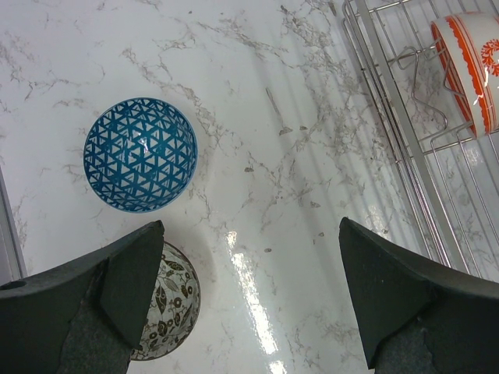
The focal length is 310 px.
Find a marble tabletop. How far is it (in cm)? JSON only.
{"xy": [273, 156], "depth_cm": 35.5}
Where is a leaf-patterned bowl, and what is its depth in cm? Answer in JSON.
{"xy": [171, 310], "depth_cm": 33.2}
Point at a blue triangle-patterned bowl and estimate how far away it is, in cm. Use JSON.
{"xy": [140, 153], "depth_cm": 35.2}
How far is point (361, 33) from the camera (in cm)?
34.7
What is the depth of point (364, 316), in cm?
11.5
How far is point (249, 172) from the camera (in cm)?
35.5
